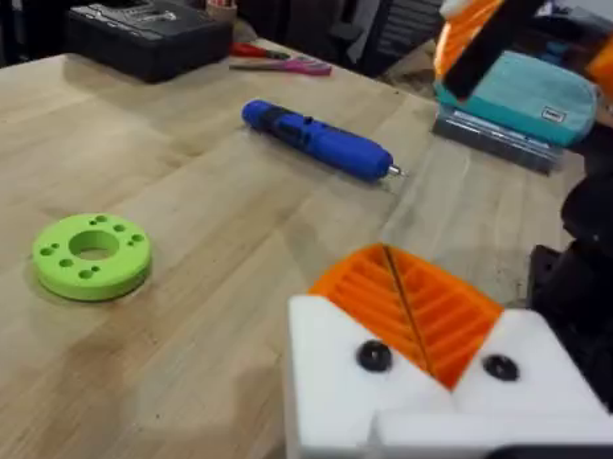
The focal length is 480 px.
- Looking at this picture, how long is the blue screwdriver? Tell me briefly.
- 21.8 cm, roughly.
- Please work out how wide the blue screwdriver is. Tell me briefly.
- I'd estimate 4.6 cm.
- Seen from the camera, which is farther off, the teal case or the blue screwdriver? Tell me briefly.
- The farther one is the teal case.
